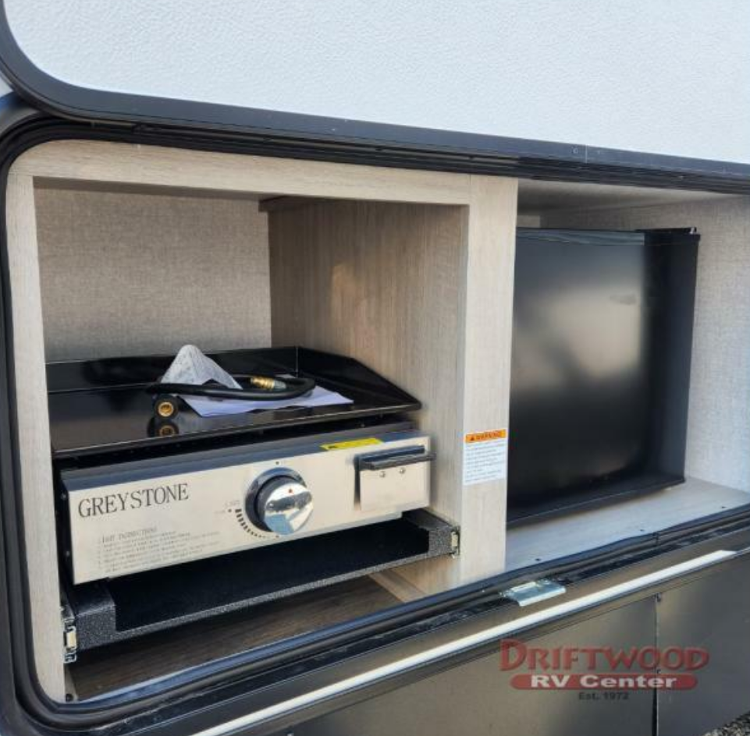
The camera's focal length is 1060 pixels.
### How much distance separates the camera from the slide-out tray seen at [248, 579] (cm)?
Estimated at 120.6 centimeters.

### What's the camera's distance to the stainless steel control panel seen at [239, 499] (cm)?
Around 113.5 centimeters.

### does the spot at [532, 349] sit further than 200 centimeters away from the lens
No

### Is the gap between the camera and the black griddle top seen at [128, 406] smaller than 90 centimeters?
No

